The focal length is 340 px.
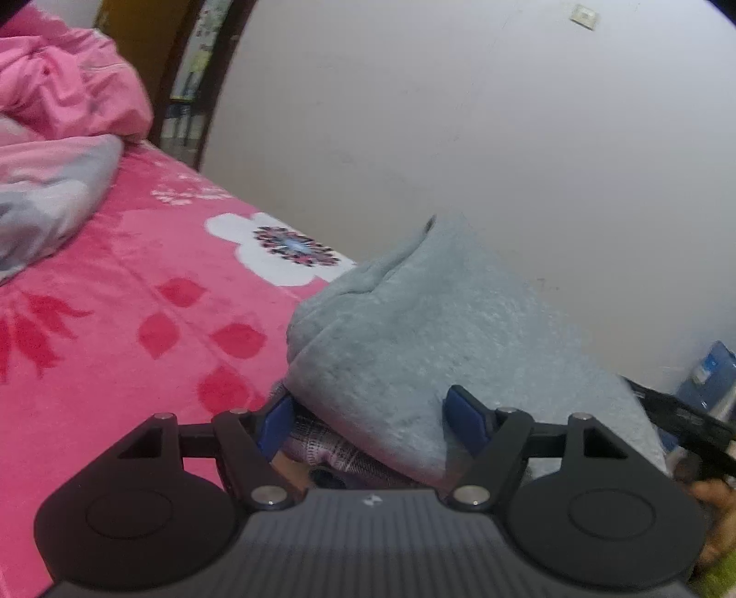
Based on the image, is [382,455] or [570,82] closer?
[382,455]

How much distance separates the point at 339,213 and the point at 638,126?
1.00m

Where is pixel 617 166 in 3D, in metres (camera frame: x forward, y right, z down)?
(0.695, 0.670, -0.409)

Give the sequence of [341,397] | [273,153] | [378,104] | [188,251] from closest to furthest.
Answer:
[341,397]
[188,251]
[378,104]
[273,153]

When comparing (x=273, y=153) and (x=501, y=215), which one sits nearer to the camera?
(x=501, y=215)

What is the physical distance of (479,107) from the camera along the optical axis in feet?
2.65

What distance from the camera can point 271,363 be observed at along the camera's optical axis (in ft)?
0.94

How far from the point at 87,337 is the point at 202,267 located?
16.0cm

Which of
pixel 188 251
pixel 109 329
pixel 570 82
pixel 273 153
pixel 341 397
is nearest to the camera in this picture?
pixel 341 397

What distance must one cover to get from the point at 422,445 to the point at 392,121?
1041mm

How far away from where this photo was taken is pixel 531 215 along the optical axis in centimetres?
86.0

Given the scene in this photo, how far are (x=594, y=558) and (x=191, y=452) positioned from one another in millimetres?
101

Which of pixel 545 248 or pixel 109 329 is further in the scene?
pixel 545 248

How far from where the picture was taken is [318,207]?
1.16m

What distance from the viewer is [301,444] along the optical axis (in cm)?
12.7

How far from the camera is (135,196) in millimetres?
401

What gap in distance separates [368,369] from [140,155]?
69.7 cm

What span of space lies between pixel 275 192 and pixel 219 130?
17.97 inches

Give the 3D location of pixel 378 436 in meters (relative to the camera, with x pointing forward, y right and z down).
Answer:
(0.117, 0.002, 0.043)

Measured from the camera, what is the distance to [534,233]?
34.34 inches

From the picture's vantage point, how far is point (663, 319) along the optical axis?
764 mm

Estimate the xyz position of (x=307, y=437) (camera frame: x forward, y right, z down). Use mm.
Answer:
(128, -25, 48)

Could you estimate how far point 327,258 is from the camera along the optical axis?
19.01 inches
